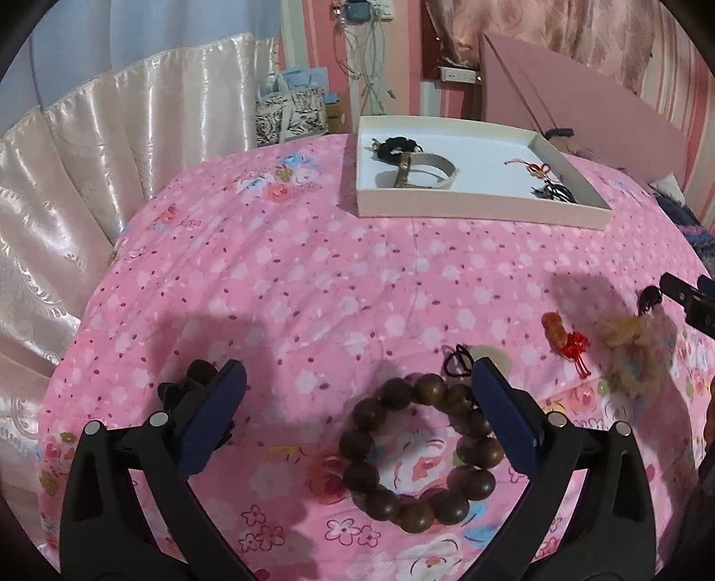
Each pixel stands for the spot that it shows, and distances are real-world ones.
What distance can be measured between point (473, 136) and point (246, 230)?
0.395 m

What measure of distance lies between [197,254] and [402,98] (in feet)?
3.518

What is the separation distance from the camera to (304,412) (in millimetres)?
154

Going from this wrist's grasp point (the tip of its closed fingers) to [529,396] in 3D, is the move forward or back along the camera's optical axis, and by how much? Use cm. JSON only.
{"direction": "back", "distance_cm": 5.6}

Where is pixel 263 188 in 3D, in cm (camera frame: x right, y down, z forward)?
(-10.7, -11.0, 28.9)

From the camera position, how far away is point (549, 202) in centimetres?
23.4

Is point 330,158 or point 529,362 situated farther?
point 330,158

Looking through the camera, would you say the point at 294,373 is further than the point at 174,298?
No

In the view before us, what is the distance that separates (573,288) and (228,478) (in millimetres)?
310

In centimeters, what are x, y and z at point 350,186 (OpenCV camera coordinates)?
(-0.8, -11.5, 30.8)

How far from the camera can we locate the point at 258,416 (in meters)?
0.152

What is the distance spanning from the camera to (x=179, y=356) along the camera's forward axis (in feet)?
0.545

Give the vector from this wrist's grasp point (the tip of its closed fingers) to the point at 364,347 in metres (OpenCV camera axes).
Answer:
(0.005, 0.006, 0.051)

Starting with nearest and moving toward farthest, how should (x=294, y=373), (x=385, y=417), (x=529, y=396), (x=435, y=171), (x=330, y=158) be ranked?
(x=529, y=396), (x=385, y=417), (x=294, y=373), (x=435, y=171), (x=330, y=158)

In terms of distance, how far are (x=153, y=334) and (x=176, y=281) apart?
5.0cm

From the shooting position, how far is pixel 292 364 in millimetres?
175

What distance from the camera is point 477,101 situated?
889mm

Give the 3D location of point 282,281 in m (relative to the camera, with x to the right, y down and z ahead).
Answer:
(-0.061, -0.003, 0.222)

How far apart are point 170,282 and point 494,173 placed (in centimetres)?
40.0

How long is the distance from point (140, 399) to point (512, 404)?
22.7 centimetres

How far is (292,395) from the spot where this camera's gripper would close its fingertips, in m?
0.062

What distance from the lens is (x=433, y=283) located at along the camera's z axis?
0.701ft

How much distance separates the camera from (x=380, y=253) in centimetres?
23.8

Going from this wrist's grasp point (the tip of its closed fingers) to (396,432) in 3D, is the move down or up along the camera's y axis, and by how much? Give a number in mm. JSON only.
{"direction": "down", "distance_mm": 51}

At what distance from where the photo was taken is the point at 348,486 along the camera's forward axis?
11.7 centimetres

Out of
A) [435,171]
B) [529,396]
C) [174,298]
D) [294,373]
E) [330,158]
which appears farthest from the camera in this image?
[330,158]

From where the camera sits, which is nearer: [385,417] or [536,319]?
[385,417]
